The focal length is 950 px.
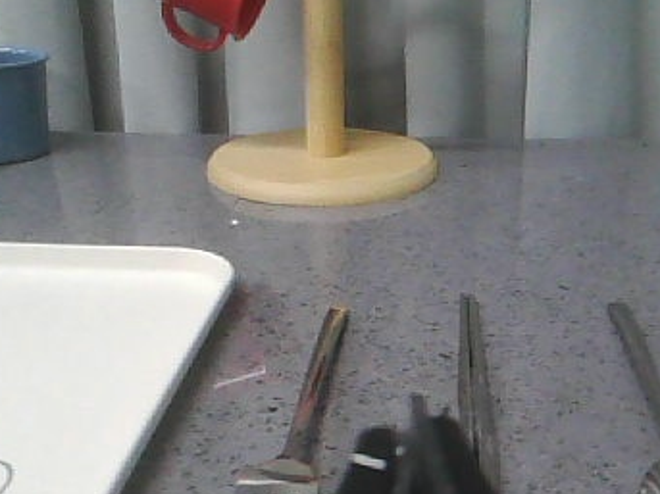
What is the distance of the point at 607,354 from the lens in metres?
0.37

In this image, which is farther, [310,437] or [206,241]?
[206,241]

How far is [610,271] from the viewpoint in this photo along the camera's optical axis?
0.46 m

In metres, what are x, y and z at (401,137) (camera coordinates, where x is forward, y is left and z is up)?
(0.662, -0.050, 0.077)

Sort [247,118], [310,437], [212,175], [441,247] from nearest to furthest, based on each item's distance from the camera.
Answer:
[310,437]
[441,247]
[212,175]
[247,118]

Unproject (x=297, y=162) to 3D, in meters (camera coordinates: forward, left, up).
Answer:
(0.609, 0.021, 0.054)

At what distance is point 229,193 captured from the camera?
0.59 metres

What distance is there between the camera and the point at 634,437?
316 millimetres

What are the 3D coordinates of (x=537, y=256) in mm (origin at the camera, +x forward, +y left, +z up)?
(476, -106, -5)

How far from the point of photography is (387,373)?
362mm

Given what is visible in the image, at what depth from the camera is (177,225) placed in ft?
1.75

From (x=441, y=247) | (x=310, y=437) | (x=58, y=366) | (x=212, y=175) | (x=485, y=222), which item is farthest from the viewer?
(x=212, y=175)

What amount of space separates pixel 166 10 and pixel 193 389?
1.072 ft

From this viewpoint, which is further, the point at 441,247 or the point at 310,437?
the point at 441,247

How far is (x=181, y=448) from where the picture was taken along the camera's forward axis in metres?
0.32

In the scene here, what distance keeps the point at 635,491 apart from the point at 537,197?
0.30 metres

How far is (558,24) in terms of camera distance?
0.66 metres

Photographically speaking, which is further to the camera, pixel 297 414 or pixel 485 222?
pixel 485 222

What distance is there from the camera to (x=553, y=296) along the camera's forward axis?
0.43m

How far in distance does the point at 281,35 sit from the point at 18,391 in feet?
1.32

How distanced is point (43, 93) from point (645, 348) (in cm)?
46.6

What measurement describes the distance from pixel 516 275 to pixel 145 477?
217mm

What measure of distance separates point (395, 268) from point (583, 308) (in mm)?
96
